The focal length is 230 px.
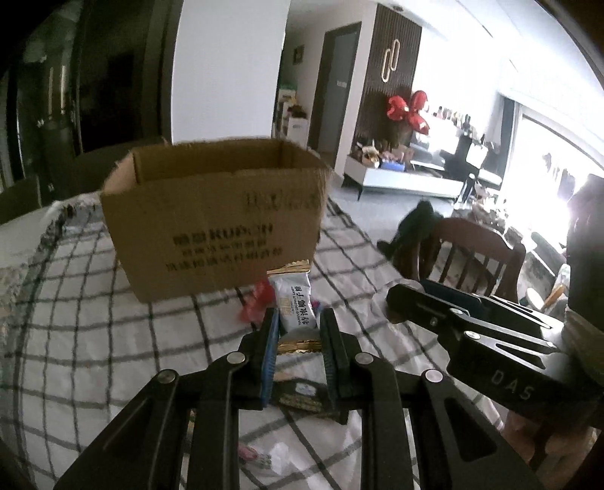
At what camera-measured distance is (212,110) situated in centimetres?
103.8

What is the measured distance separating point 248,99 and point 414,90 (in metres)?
2.14

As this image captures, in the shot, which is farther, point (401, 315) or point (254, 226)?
point (254, 226)

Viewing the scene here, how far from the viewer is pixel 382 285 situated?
0.32 metres

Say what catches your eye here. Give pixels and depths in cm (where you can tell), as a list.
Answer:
- open cardboard box (211, 226): 20.8 cm
- clear wrapper (271, 458)
- dark cracker packet (298, 394): 18.4 cm

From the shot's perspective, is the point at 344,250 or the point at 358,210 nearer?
the point at 344,250

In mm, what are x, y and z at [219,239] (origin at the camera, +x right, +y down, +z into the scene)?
(-80, -17, 223)

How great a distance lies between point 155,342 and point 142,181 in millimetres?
220

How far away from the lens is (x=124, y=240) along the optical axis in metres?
0.18

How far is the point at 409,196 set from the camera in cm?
273.6

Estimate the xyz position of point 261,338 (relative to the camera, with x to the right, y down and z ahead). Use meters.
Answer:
(-0.016, 0.036, 0.096)

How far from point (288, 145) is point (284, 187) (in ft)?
0.45

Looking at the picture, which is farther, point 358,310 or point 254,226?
point 358,310

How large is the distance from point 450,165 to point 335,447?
3864mm

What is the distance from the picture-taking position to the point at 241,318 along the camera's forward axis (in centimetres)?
24.6

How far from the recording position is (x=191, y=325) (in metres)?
0.23

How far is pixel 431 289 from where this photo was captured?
5.91 inches

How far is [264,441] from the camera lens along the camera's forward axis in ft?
0.49
